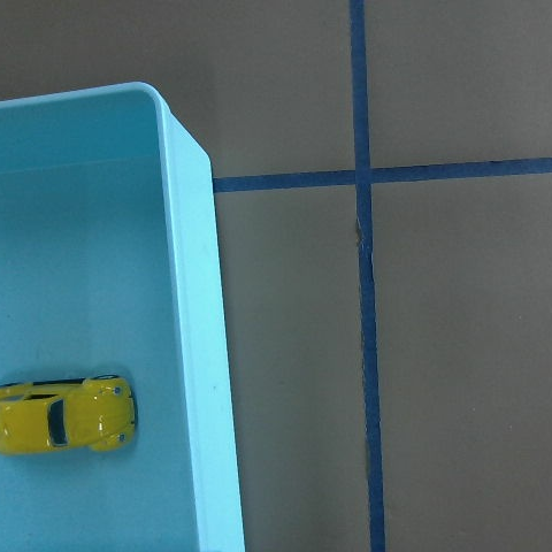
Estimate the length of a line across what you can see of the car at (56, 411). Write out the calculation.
True size: about 4.9 cm
Opposite edges: (56, 380), (58, 450)
Apparent size = sqrt((58 - 56)^2 + (450 - 380)^2) = 70 px
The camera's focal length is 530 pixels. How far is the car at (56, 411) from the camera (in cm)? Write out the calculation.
Distance from the camera = focal length * true size / apparent size = 530 * 4.9 / 70 = 37.1 cm
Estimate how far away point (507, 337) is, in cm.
35.7
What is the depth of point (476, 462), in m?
0.36
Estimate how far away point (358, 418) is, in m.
0.36
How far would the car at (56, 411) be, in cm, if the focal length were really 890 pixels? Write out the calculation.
Distance from the camera = focal length * true size / apparent size = 890 * 4.9 / 70 = 62.3 cm
